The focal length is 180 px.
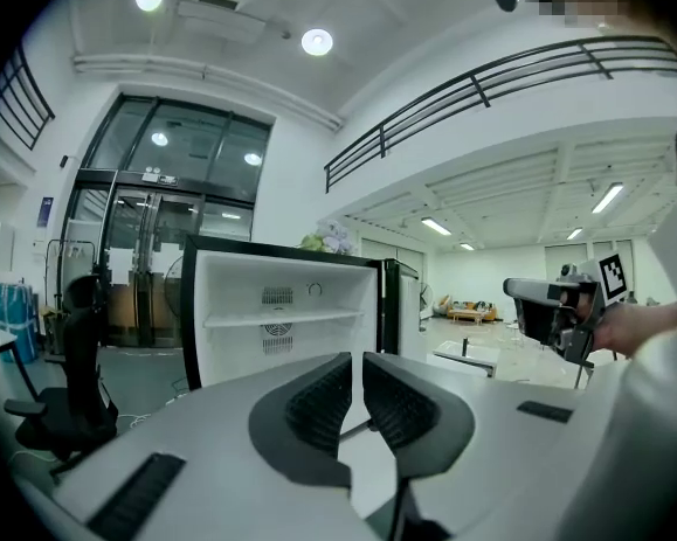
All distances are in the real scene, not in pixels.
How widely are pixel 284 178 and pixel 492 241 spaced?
5793 mm

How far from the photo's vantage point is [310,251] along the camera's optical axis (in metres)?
0.345

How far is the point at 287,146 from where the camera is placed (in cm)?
309.2

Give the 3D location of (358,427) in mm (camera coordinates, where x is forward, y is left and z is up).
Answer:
(403, -47, -443)

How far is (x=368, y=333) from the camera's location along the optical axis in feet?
1.463

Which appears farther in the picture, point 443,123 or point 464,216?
point 464,216

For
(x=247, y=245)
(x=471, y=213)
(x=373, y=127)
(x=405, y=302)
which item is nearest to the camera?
(x=247, y=245)

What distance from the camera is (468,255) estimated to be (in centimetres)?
517.5

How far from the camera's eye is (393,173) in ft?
6.336

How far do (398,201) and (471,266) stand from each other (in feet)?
14.352

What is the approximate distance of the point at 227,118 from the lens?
2.716 meters

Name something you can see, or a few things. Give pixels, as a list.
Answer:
- open fridge (283, 313)

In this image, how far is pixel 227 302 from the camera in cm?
42.4

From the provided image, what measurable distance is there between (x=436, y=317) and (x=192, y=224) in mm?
7403

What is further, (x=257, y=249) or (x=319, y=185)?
(x=319, y=185)

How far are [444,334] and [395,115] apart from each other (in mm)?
4867

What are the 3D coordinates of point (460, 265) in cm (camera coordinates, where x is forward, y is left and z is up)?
(540.2, -427.5, 14.0)

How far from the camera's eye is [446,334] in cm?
395.1
